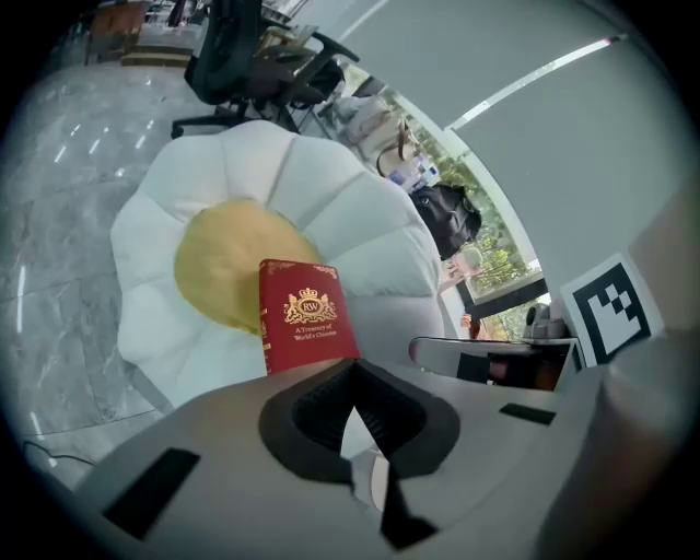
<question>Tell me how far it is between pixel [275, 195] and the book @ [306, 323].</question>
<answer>37.7 cm</answer>
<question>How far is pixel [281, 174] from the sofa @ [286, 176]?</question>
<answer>1.5 cm</answer>
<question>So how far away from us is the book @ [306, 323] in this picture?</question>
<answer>29.0 cm</answer>
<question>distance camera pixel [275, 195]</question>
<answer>42.3 cm</answer>
